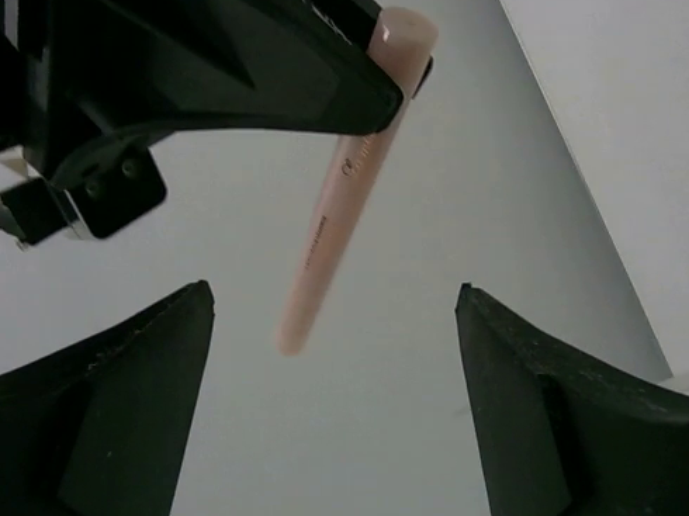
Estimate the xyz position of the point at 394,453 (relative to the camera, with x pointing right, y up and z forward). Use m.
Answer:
(0.057, -0.219, 0.630)

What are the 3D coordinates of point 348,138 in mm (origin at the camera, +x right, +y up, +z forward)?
(1, 28, 126)

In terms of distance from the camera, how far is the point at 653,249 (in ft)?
1.56

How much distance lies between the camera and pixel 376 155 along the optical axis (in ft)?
0.42

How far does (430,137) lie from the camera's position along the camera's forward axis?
2.074ft

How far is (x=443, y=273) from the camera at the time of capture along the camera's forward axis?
629 millimetres

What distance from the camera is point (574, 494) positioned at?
73 millimetres

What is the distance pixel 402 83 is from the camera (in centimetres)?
11.4

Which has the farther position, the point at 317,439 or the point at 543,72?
the point at 317,439

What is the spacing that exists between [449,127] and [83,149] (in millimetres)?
523

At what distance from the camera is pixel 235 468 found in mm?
640

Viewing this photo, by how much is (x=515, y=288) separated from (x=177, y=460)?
544 mm

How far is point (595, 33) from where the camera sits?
0.42 m

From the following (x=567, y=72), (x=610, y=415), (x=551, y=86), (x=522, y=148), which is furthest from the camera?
(x=522, y=148)

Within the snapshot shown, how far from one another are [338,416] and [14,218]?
0.48 m

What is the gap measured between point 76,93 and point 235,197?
508 millimetres

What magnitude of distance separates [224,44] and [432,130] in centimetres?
53.8

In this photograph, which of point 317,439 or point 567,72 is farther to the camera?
point 317,439

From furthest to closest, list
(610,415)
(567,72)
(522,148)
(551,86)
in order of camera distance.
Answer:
(522,148) → (551,86) → (567,72) → (610,415)

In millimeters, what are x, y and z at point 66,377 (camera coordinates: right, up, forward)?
(-43, -18, 86)

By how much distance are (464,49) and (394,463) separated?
1.581ft

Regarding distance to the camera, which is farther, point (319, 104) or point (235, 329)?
point (235, 329)

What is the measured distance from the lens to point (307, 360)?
0.64 metres
